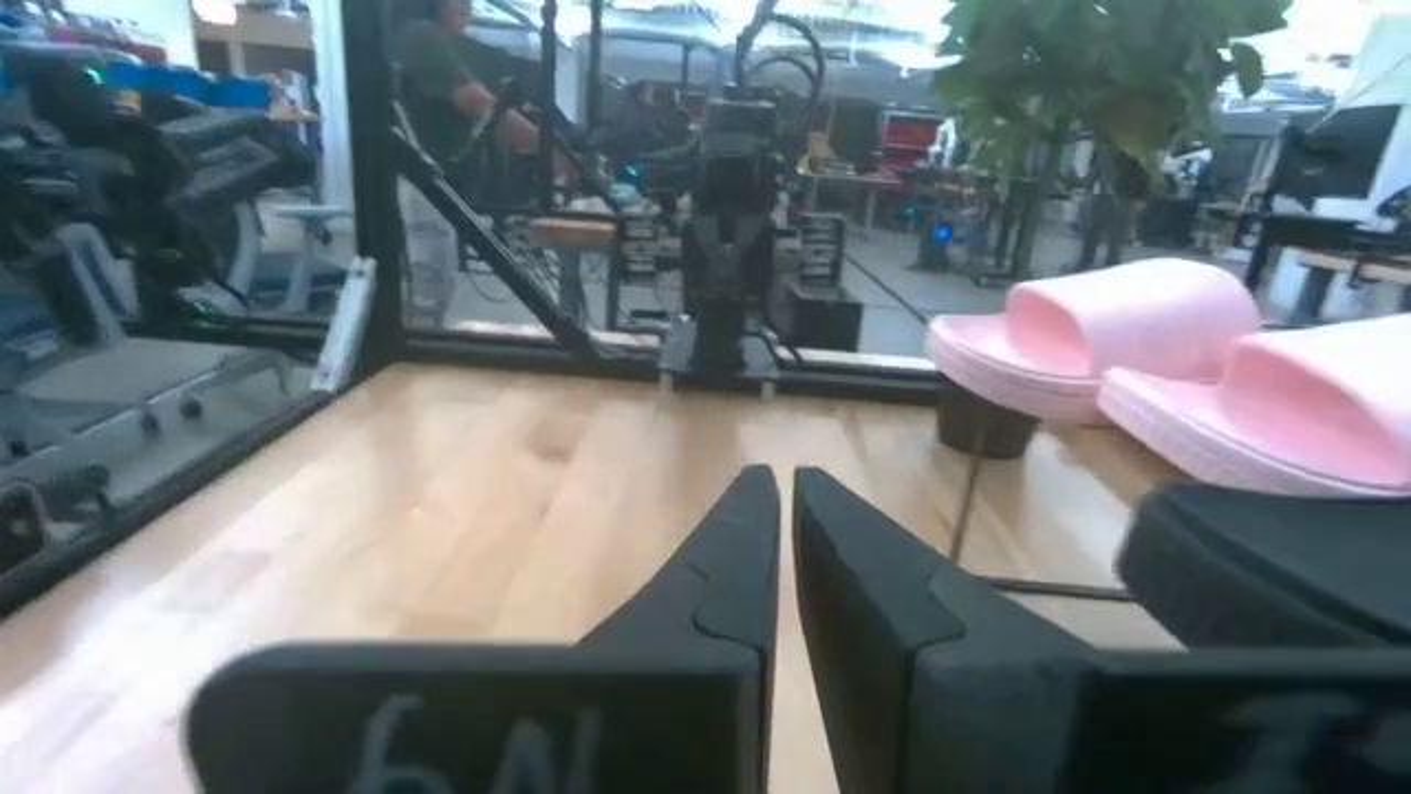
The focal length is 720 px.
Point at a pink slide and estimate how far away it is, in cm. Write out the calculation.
Location: (1154, 316)
Opposite edges: (945, 372), (1257, 315)
Apparent span = √((1257 - 945)² + (372 - 315)²) = 317 px
True span ≈ 12.9 cm
Distance = focal length × true span / apparent span = 720 × 12.9 / 317 = 29.3 cm
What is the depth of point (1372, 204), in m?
2.990
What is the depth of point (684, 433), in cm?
64.1
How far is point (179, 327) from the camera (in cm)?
74.8
